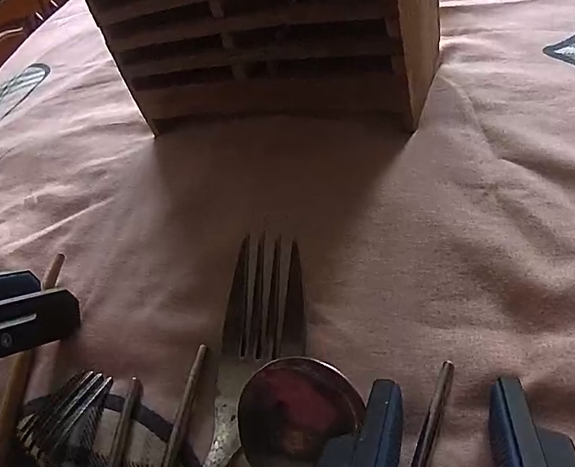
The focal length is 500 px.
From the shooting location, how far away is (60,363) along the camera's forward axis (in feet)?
0.57

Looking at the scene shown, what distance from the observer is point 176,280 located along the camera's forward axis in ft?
0.58

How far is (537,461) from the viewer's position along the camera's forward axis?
7.3 cm

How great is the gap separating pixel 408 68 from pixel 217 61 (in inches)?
3.27

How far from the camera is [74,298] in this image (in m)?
0.18

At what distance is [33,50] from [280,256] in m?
0.48

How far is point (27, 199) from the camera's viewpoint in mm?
260

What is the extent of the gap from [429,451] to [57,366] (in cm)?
13.8

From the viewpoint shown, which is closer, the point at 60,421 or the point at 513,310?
the point at 513,310

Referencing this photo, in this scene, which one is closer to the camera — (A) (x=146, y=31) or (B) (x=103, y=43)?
(A) (x=146, y=31)

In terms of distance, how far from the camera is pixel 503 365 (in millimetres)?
117

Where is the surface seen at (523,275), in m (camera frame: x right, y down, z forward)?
(0.067, 0.012, 0.133)

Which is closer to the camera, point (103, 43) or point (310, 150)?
point (310, 150)

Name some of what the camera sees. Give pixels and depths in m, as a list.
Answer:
- large fork (262,294): 0.159 m
- dark metal chopstick (421,464): 0.108 m
- spoon (299,415): 0.112 m
- smaller fork (62,400): 0.162 m

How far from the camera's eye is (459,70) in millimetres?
215

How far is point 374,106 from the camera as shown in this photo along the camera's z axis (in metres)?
0.20

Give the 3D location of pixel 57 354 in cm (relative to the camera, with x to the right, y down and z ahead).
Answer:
(-9.2, 4.3, 17.7)

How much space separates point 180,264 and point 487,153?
0.12 meters
